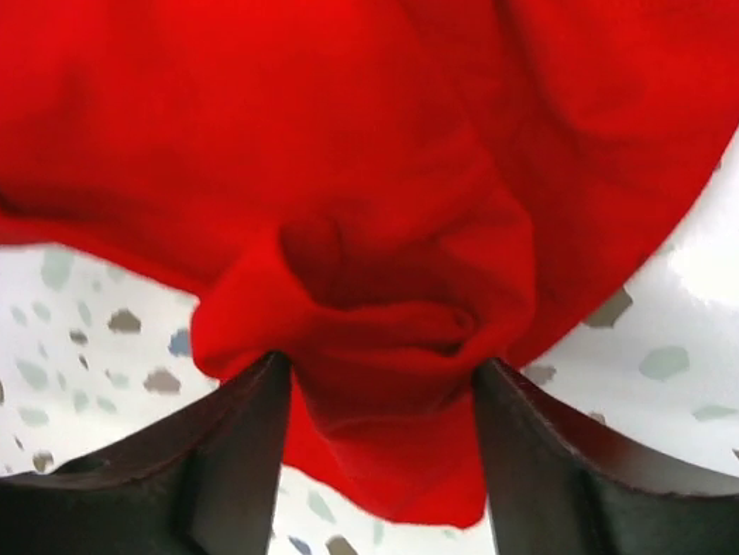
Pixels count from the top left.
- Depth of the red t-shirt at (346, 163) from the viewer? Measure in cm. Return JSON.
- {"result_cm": 12.2}
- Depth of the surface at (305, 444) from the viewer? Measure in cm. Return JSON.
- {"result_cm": 19.6}
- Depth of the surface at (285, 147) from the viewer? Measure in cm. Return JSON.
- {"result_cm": 12.4}
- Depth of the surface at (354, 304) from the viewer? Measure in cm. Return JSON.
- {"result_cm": 14.3}
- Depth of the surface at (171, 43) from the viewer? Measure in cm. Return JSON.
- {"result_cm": 11.8}
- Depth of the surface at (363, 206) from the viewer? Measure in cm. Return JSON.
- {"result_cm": 12.7}
